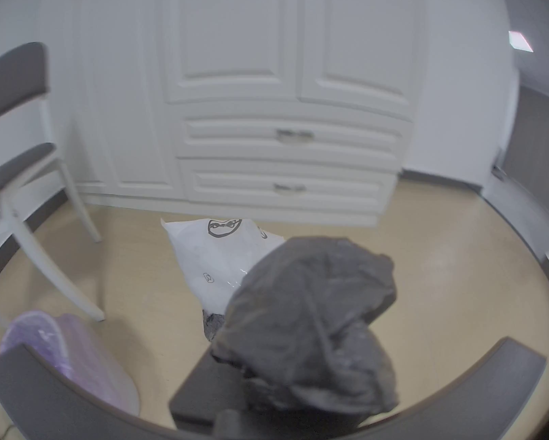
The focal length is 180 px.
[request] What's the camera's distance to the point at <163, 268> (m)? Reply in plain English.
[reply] The point at <163, 268> appears at a camera distance of 0.496m.
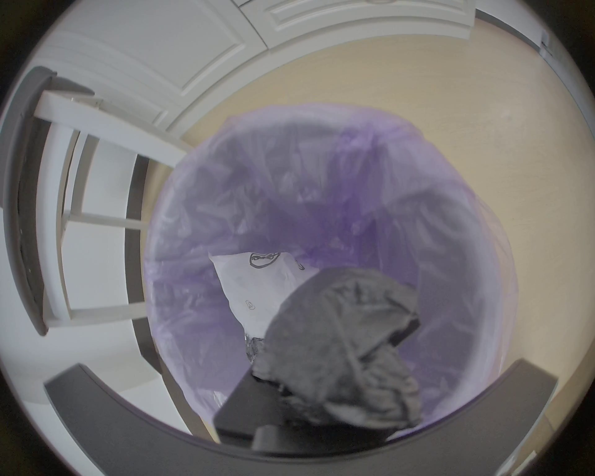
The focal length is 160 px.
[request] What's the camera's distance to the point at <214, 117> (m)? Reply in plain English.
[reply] The point at <214, 117> appears at a camera distance of 0.495m.
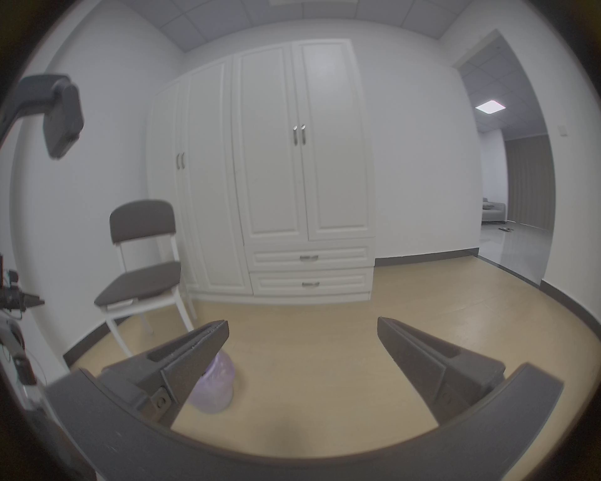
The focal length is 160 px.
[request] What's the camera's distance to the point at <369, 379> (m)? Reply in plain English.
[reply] The point at <369, 379> appears at a camera distance of 0.494m.
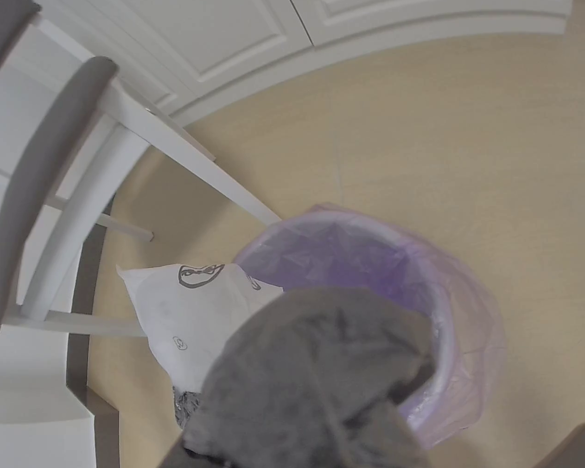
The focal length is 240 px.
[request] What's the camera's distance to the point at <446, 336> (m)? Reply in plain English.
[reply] The point at <446, 336> appears at a camera distance of 0.161m.
